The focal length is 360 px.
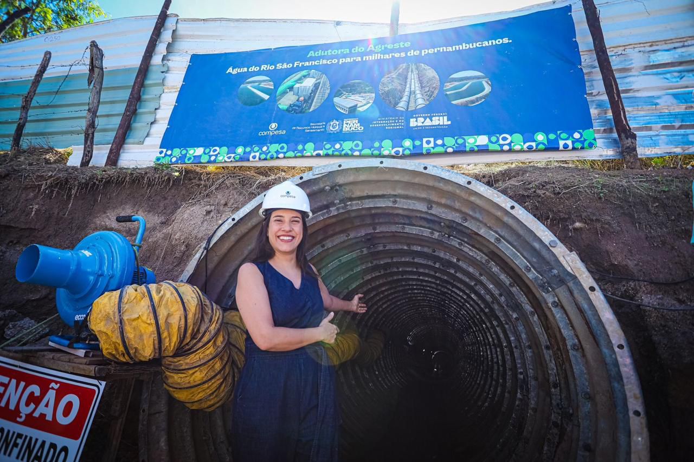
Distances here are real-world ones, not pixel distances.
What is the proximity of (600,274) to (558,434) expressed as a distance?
1.39 meters

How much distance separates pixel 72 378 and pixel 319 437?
1.61m

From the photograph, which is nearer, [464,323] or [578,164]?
[578,164]

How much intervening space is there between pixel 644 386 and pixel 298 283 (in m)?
2.82

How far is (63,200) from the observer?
18.4 ft

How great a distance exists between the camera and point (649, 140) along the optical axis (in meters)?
4.30

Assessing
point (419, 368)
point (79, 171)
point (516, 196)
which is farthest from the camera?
point (419, 368)

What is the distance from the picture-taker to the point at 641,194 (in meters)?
3.55

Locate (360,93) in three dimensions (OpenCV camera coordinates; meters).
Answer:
(0.21, -2.05, 5.41)

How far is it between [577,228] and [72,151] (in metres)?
8.27

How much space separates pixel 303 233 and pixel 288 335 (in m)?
0.87

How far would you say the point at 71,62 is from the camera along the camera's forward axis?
740 centimetres

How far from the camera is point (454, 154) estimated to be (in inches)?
187

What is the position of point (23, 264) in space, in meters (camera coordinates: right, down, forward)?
(-2.20, 0.23, 2.47)

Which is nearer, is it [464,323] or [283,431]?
[283,431]

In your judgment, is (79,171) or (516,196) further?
(79,171)

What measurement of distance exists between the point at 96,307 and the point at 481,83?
196 inches

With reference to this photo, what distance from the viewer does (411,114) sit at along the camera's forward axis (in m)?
5.05

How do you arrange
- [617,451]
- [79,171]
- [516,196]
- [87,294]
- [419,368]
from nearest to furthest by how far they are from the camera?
[617,451] → [87,294] → [516,196] → [79,171] → [419,368]

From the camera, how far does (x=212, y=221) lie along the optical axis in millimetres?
4852

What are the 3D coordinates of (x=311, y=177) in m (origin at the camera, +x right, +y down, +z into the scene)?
(-0.31, -0.46, 3.14)

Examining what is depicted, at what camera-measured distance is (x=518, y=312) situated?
11.1 feet

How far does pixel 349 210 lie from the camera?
3488 mm
